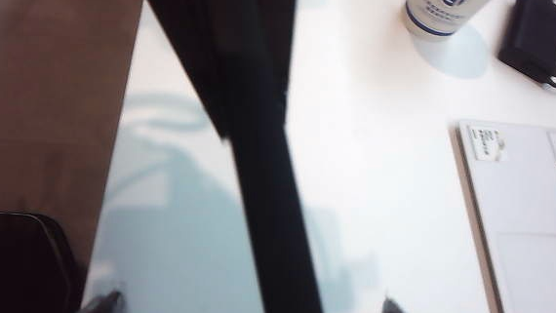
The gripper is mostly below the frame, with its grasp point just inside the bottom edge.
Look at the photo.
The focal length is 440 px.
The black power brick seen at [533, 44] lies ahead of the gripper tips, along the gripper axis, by 32cm.
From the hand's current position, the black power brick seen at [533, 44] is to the right.
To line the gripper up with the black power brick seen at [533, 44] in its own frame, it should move 22cm right and 6cm down.
